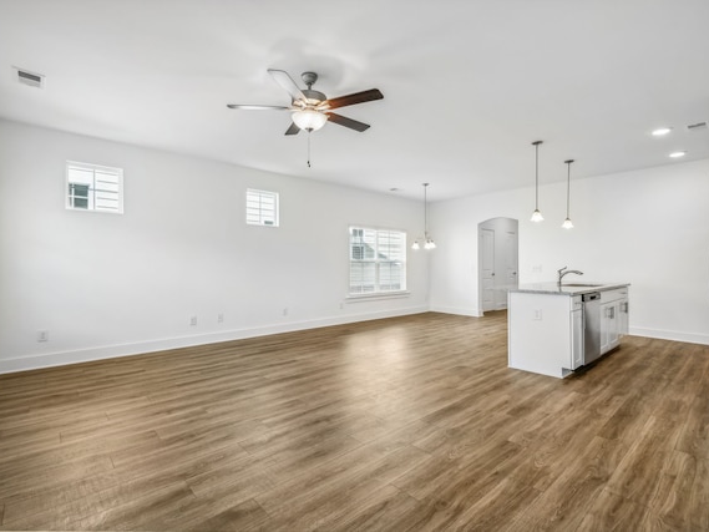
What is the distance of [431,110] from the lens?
3.77 metres

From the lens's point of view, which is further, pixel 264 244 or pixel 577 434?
pixel 264 244

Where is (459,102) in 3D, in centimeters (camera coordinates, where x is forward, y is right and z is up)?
(361, 104, 162)

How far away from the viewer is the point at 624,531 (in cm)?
172

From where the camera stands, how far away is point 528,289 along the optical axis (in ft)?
14.0

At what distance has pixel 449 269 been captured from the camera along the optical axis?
29.3 feet

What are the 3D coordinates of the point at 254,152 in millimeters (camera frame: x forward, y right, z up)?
(5158, -1439, 1634)

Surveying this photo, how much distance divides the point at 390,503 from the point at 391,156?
14.9 ft

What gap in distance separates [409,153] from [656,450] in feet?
13.7

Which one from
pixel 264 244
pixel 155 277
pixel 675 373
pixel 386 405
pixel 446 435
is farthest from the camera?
pixel 264 244

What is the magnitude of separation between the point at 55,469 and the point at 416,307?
7.60m

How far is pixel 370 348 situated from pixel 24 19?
188 inches

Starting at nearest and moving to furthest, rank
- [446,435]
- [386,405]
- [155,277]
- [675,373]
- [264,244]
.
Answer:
[446,435], [386,405], [675,373], [155,277], [264,244]

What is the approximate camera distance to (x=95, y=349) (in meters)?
4.53

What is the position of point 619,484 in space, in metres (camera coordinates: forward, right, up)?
(2.08, 1.50, -1.23)

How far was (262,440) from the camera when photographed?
99.8 inches

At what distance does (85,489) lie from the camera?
6.43ft

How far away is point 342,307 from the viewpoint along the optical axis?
7.40 meters

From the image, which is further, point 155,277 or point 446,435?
point 155,277

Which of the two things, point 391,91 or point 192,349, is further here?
point 192,349

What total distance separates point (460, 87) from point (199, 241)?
4141 millimetres

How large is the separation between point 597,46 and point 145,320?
5726mm

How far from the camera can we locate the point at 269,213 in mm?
6349
